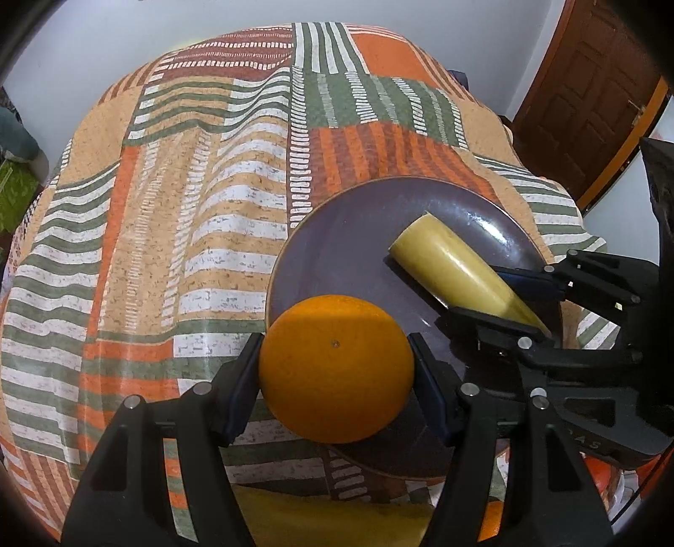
Of the spot at pixel (304, 434) and the spot at pixel (475, 82), which is a longer way from the camera?
The spot at pixel (475, 82).
What depth would a depth sensor at the camera report for the spot at pixel (440, 380)?
0.079 metres.
Distance of the spot at pixel (513, 314) from the lens?
0.113 metres.
quick check: the spot at pixel (311, 336) or the spot at pixel (219, 334) closer to cam?
The spot at pixel (311, 336).
From the camera, how far is the spot at pixel (474, 128)?
0.279 metres.
